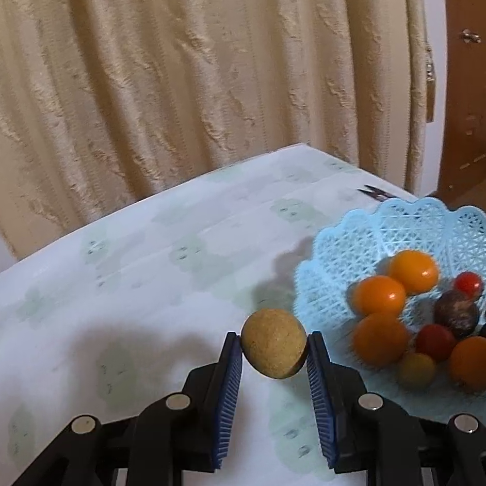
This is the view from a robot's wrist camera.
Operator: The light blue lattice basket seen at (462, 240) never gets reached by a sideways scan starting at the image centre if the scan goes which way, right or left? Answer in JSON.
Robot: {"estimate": "left"}
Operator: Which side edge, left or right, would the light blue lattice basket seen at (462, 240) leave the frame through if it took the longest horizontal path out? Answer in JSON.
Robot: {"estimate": "left"}
